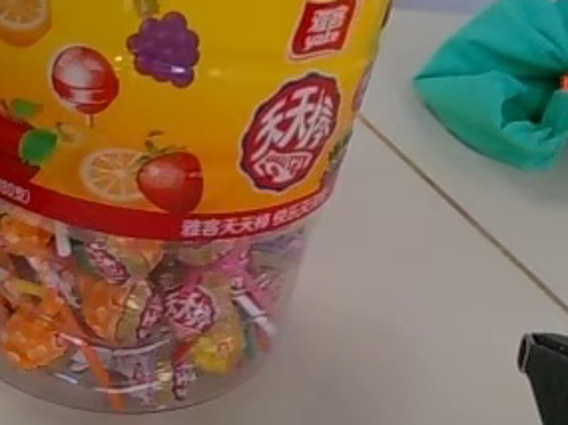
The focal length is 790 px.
In this picture, how far from the camera is the point at column 361, row 2?
21.8cm.

Which is nearest the camera out of the point at column 485, row 228 and the point at column 238, row 184?
The point at column 238, row 184.

What's the z-distance of the point at column 168, row 176 from the camera?
21.8cm.

Is the point at column 401, row 150 less than 100cm out from the lens? Write 1 for yes and 0 for no.
1

Looking at this photo, what's the depth of the point at column 98, row 328?
25.2cm.

What's the z-distance of the point at column 280, row 22 from the camera?
20.5cm.

